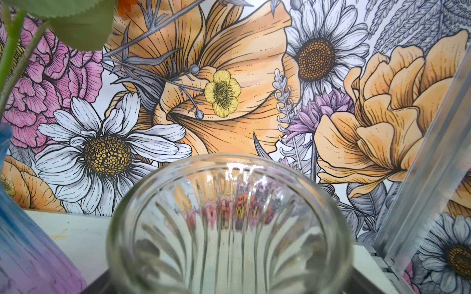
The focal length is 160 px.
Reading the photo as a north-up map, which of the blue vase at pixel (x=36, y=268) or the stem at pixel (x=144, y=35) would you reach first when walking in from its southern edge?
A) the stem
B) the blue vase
B)

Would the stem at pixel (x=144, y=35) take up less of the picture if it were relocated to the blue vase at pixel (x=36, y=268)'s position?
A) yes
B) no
B)

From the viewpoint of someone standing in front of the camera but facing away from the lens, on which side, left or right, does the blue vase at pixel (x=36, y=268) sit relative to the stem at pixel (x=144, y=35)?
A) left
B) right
A)

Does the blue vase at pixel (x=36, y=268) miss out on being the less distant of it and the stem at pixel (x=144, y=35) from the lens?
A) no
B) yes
A)

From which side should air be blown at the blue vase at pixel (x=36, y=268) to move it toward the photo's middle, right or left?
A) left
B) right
A)

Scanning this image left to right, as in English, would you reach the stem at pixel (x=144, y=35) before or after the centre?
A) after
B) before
B)

